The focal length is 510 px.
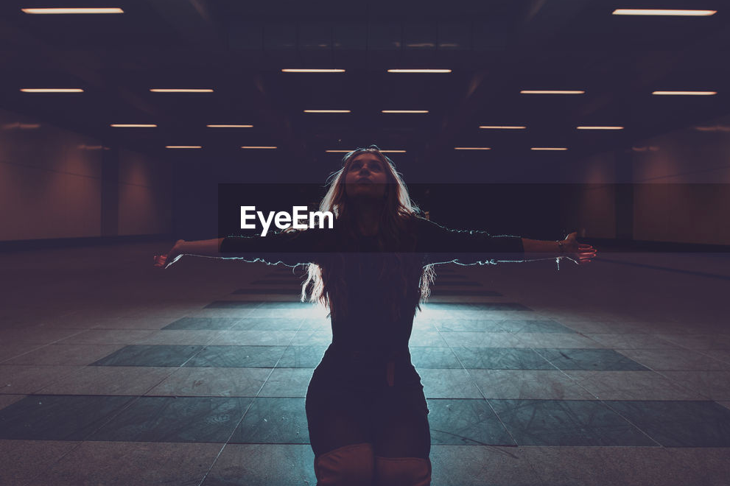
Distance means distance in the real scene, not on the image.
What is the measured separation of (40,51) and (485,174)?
28.8m

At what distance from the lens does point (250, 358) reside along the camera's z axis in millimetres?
5150

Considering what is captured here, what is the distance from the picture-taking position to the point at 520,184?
124ft

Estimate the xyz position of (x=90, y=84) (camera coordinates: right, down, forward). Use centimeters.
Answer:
(-770, -445, 1401)

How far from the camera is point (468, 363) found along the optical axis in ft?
16.5

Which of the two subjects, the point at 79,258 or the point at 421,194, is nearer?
the point at 79,258

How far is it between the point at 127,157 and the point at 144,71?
15.2m

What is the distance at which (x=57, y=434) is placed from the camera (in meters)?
3.29

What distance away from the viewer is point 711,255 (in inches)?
707

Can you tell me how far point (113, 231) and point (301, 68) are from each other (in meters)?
17.6

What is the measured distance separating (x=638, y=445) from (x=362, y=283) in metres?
2.04

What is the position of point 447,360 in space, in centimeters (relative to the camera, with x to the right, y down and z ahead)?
(82, 116, 513)

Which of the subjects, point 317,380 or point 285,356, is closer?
point 317,380

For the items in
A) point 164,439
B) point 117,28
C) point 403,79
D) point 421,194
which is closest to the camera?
point 164,439

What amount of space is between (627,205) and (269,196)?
24.6m

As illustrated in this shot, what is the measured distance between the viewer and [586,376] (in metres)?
4.61

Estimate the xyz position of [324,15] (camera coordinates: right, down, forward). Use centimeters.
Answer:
(-89, -497, 1090)

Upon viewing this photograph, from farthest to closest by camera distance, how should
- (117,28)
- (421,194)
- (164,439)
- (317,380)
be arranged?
(421,194), (117,28), (164,439), (317,380)

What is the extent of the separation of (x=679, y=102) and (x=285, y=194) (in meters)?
27.8

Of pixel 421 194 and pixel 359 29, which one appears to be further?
pixel 421 194

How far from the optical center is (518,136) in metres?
22.4

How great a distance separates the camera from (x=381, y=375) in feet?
8.81

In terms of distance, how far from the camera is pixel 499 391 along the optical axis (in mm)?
4219
